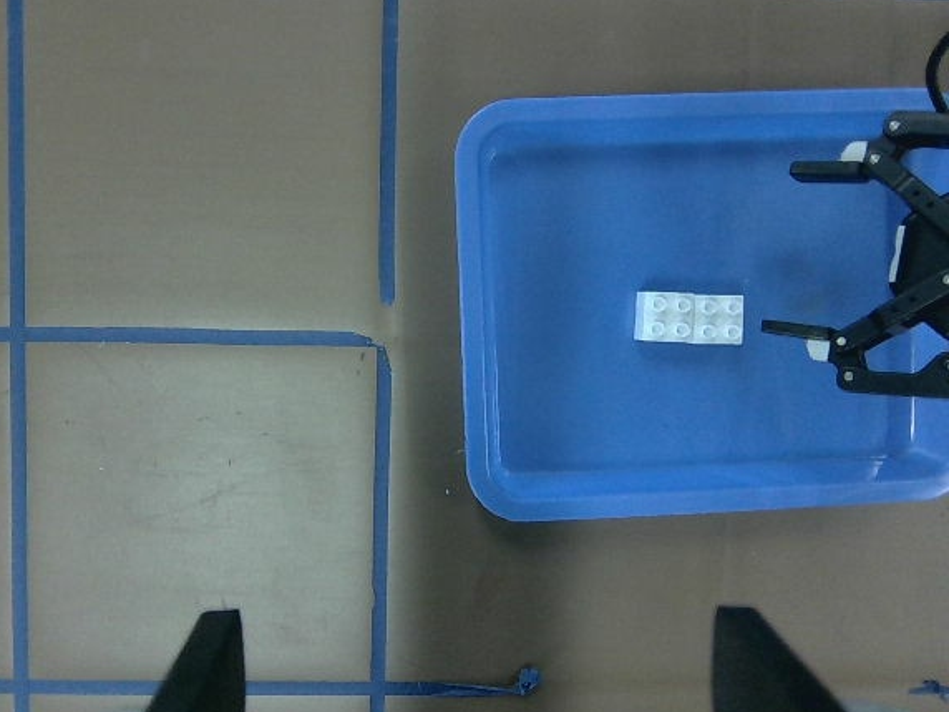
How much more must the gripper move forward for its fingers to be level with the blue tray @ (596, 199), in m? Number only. 0.367
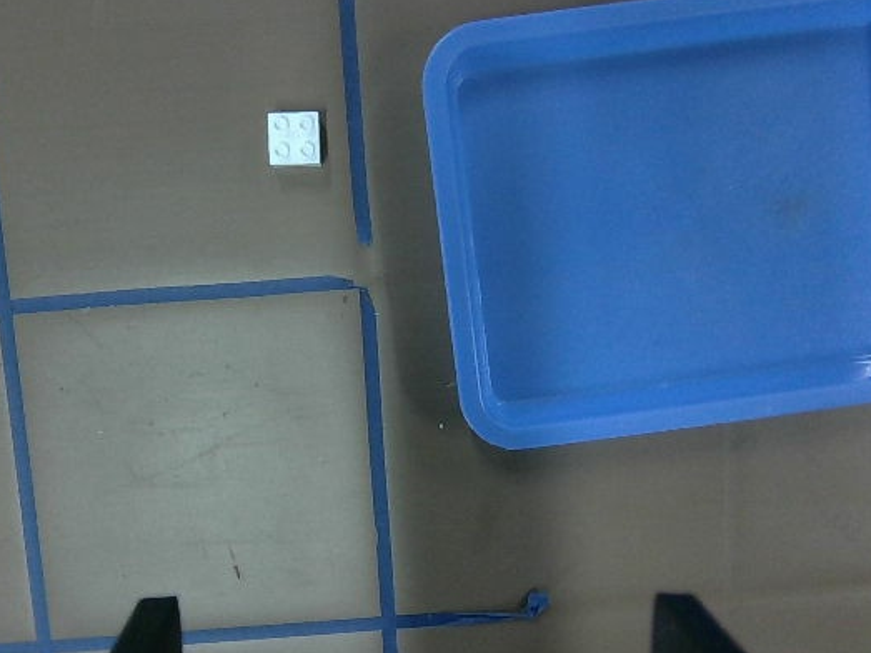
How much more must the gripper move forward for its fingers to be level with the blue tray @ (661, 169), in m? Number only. 0.362
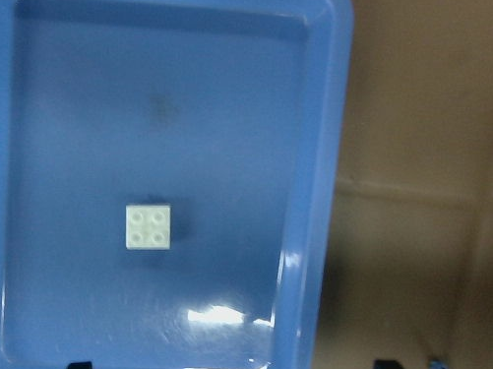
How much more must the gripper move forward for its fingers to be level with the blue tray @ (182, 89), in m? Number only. 0.206
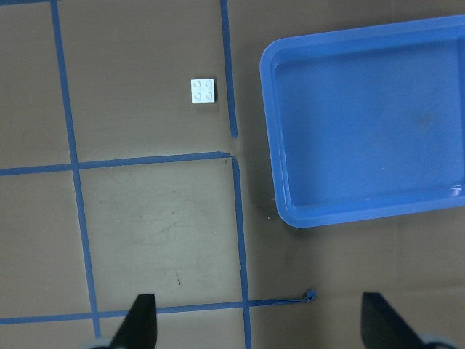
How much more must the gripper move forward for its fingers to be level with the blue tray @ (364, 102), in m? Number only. 0.355
